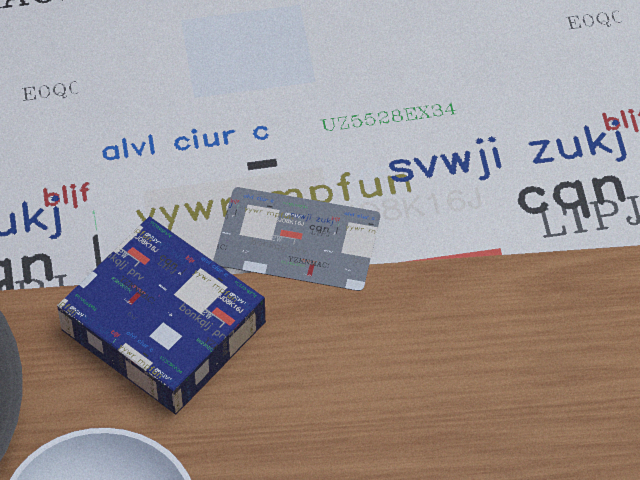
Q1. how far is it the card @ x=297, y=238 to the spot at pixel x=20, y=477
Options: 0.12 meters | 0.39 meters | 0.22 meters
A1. 0.22 meters

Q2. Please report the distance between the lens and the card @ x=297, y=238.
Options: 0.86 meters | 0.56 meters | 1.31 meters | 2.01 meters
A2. 1.31 meters

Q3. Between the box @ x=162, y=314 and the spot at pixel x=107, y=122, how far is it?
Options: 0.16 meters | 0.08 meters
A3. 0.16 meters

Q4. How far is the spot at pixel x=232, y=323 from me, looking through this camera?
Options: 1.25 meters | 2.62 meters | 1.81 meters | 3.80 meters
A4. 1.25 meters

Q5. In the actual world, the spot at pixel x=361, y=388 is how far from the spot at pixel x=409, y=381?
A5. 0.03 meters

